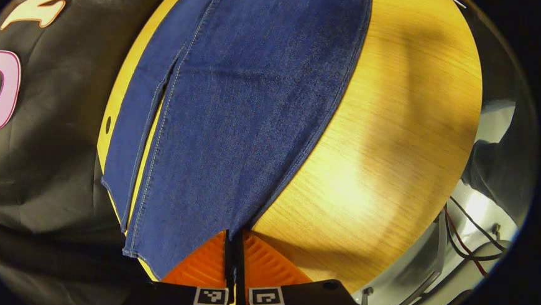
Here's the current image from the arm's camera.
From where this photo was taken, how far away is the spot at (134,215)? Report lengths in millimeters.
228 mm.

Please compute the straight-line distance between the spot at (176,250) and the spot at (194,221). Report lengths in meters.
0.058 m.

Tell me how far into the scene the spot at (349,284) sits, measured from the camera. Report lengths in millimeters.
95 mm.

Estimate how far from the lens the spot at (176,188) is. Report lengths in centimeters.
18.3 cm.

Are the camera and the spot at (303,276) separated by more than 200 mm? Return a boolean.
False

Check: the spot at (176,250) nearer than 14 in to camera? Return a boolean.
True

